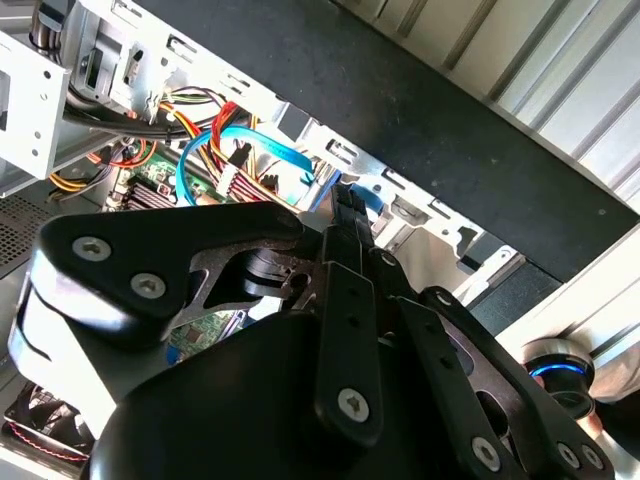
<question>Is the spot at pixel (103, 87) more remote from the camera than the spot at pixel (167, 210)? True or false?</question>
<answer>True.</answer>
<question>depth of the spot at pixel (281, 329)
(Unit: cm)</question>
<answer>8.2 cm.</answer>
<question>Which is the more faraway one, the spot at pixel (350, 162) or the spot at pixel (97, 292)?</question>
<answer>The spot at pixel (350, 162).</answer>
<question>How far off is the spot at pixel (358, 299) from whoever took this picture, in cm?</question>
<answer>9.2 cm.</answer>
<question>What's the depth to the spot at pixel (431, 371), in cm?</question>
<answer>8.0 cm.</answer>
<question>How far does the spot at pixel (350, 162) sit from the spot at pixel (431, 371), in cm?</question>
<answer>9.2 cm.</answer>
